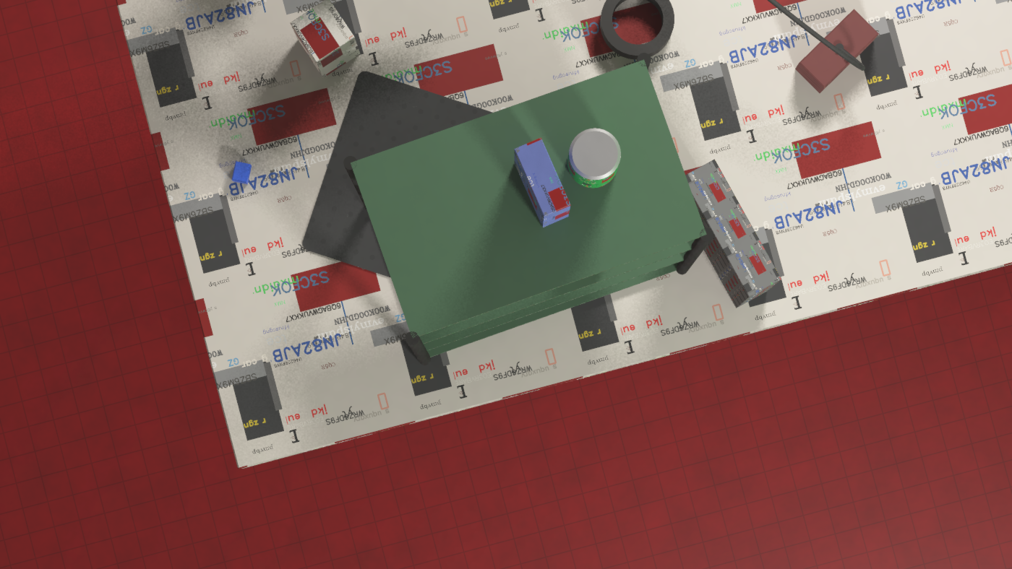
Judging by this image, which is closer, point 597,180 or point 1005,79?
point 597,180

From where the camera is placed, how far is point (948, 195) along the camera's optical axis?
5.22 m

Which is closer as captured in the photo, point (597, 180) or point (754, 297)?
point (597, 180)

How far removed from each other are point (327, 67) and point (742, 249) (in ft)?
2.27

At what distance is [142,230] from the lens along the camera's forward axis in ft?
19.70

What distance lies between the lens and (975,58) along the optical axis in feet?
17.16

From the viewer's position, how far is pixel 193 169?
5.22m

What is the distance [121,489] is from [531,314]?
109.0cm

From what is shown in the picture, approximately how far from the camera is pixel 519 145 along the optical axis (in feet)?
14.95

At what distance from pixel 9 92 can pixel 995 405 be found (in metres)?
1.77

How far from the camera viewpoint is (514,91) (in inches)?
205.91

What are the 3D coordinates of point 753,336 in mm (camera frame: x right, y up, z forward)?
(424, -90, 5992)

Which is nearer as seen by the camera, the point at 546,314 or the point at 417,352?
the point at 417,352

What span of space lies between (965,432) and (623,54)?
115.3 cm

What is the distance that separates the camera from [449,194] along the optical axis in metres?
4.55

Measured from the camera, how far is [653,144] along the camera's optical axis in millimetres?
4557

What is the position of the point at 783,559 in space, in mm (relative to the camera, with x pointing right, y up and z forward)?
(473, -470, 5968)

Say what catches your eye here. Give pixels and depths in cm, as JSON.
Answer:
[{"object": "can", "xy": [593, 157], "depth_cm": 443.3}, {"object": "block", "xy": [241, 172], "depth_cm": 519.6}]
